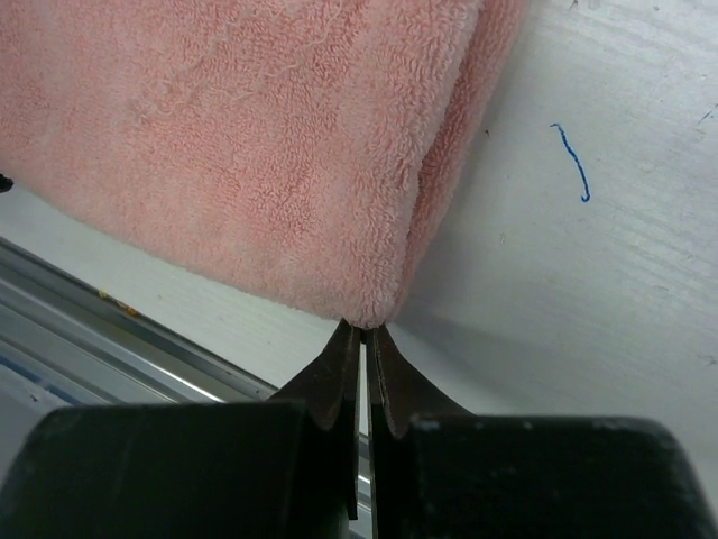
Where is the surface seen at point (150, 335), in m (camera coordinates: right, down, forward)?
(-0.108, 0.029, 0.219)

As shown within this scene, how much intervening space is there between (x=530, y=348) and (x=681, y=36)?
0.316 feet

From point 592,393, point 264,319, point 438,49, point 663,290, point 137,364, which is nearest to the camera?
point 438,49

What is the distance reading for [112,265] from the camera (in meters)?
0.207

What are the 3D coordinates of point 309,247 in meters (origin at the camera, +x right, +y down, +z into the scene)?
(-0.018, -0.009, 0.136)

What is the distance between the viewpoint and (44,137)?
0.161 metres

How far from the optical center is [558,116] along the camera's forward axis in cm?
12.0

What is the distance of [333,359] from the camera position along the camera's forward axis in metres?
0.104

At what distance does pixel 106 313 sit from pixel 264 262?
0.131m

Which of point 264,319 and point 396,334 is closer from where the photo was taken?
point 396,334

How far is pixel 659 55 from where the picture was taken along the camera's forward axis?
10.8cm

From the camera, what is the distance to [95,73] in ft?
0.487

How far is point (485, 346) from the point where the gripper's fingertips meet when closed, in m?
0.044

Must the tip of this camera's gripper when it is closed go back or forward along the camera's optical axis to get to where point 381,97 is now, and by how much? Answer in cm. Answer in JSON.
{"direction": "back", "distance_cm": 3.4}

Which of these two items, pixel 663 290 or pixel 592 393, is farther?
pixel 592 393

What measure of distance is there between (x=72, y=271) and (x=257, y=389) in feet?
0.365

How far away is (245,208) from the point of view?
143mm

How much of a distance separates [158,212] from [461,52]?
0.113 metres

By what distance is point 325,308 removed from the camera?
0.140 m

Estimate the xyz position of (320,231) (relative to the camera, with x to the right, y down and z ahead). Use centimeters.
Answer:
(-1.4, -1.4, 13.4)

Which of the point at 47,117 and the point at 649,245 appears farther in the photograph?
the point at 47,117

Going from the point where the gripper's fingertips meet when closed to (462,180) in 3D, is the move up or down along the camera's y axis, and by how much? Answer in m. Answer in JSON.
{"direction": "up", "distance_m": 0.048}

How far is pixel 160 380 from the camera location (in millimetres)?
227

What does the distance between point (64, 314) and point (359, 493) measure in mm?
181

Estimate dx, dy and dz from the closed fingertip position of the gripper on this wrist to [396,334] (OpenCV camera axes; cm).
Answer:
(1.2, 0.4, 1.8)

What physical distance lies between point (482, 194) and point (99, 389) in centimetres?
23.9

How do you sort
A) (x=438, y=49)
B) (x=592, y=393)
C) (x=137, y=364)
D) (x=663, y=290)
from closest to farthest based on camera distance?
(x=438, y=49), (x=663, y=290), (x=592, y=393), (x=137, y=364)
